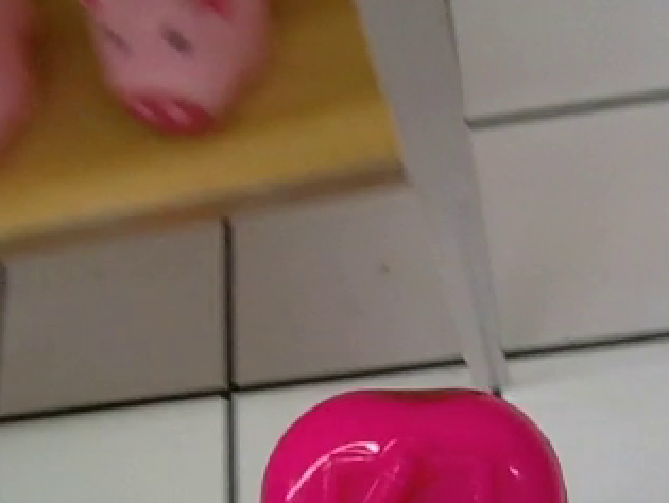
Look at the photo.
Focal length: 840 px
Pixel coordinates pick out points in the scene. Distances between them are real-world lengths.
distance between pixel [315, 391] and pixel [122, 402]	0.08 meters.
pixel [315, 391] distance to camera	0.31 meters.
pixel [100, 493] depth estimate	0.31 meters.
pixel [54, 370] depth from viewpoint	0.34 meters.
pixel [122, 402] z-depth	0.33 meters.
